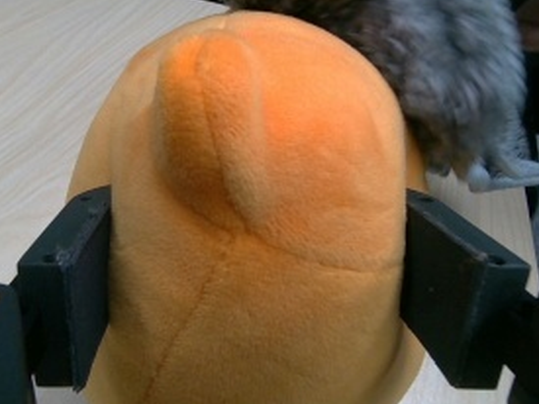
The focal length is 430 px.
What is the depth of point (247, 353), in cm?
7.3
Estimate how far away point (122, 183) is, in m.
0.084
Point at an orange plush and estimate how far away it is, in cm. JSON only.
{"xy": [249, 150], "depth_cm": 6.9}
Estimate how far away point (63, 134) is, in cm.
26.7
